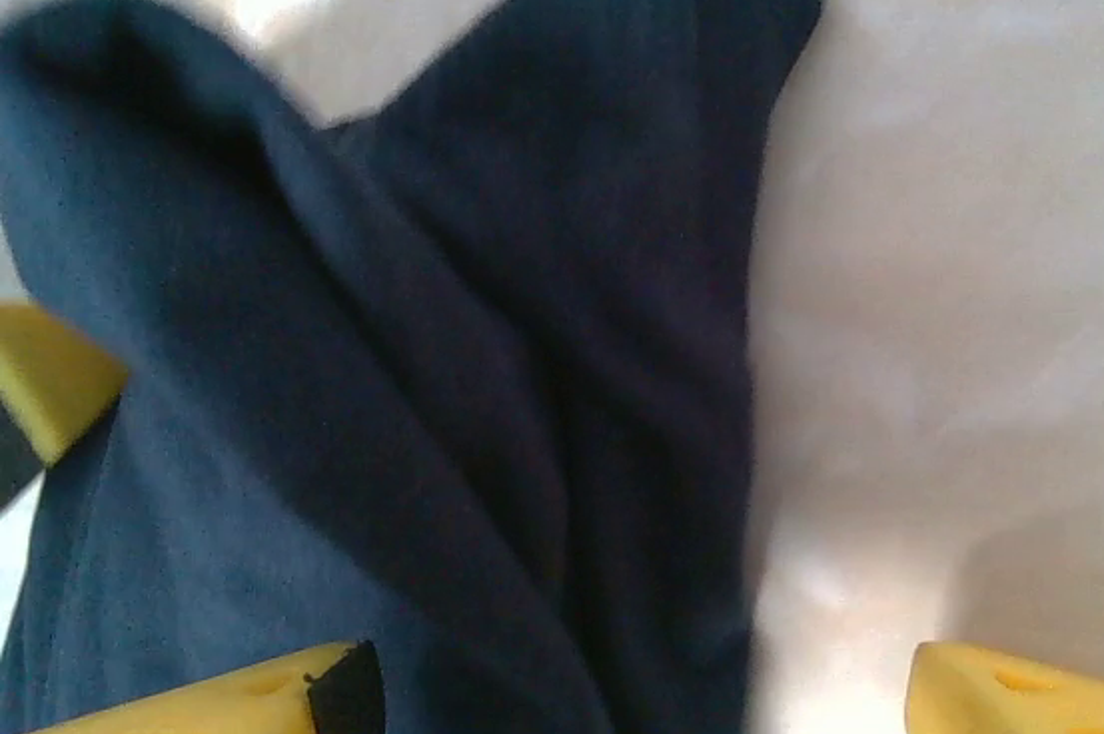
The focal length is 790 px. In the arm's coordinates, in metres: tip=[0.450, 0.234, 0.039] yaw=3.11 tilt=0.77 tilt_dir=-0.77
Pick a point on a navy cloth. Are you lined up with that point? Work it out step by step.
Navy cloth: at (432, 415)
Going straight down, the gripper lands at: (722, 644)
Gap right in the image ≈ -0.027 m
Gap up in the image ≈ 0.031 m
Image right, in the arm's axes = (cos(yaw), sin(yaw)) = (cos(3.11), sin(3.11)) = (-1.000, 0.032)
Image up, in the arm's axes = (-sin(yaw), cos(yaw)) = (-0.032, -1.000)
Move = gap right × image right + gap up × image up = -0.027 × (-1.000, 0.032) + 0.031 × (-0.032, -1.000) = (0.026, -0.032) m
Goal = tip + move = (0.450, 0.234) + (0.026, -0.032) = (0.476, 0.202) m
Length of the move = √(0.026² + (-0.032)²) = 0.041 m
Lined up (within 0.02 m)? 0.041 ≥ 0.02, so no
